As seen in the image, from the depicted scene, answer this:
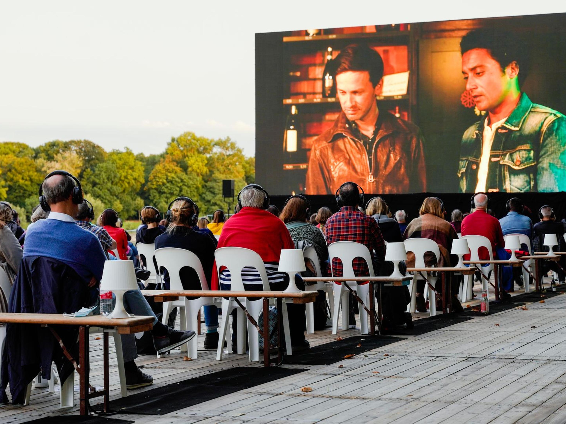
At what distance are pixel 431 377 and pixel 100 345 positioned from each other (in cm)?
296

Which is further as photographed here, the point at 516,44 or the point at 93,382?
the point at 516,44

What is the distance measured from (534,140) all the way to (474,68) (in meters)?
2.28

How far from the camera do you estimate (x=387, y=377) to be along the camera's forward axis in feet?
15.7

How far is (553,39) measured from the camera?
61.7ft

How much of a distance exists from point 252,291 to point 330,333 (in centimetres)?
210

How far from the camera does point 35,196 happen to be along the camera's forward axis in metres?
66.4

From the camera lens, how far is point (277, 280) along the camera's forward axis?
581 centimetres

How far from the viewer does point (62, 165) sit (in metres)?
63.8

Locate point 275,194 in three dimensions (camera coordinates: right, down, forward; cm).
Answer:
(-21, -48, 2097)

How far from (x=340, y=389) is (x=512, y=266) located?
608cm

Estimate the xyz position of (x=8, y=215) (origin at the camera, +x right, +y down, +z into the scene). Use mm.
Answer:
(-2281, 30, 6515)

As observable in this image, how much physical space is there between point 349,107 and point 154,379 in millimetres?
15607

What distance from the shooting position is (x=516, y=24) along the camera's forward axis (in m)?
19.0

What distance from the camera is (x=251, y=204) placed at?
591 cm

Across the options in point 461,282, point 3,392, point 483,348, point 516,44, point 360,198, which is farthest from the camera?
point 516,44

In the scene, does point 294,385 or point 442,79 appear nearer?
point 294,385

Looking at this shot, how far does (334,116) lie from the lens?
65.6 feet

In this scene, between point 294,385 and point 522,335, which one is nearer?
point 294,385

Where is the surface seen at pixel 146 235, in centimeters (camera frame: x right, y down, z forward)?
(-134, 23, 770)

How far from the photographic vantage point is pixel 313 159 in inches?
805

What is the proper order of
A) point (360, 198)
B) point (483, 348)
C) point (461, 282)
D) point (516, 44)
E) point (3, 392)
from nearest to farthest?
point (3, 392)
point (483, 348)
point (360, 198)
point (461, 282)
point (516, 44)

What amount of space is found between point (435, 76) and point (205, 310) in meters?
14.3
